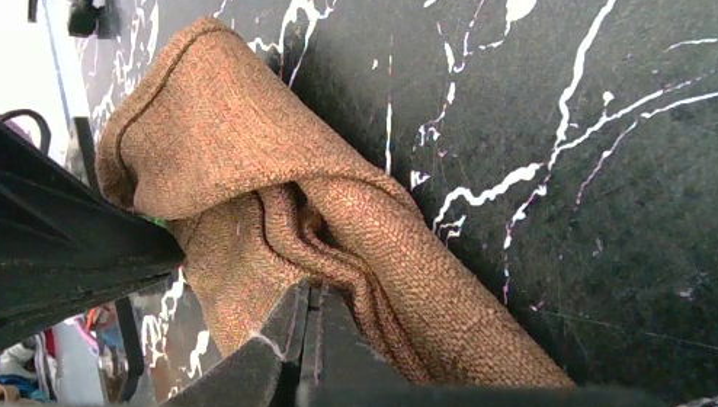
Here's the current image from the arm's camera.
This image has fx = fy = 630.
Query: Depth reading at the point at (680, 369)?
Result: about 3.5 inches
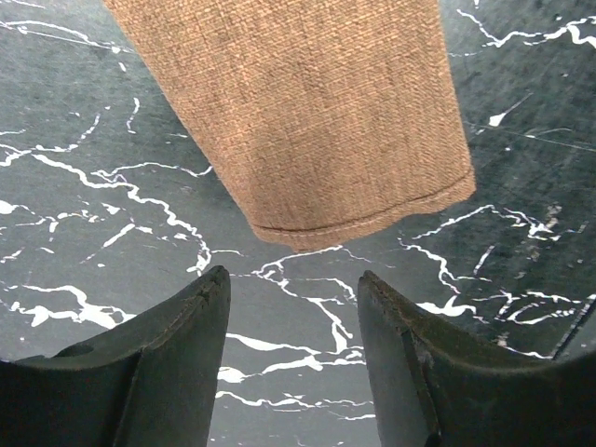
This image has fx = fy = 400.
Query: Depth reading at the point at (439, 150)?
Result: about 5.2 inches
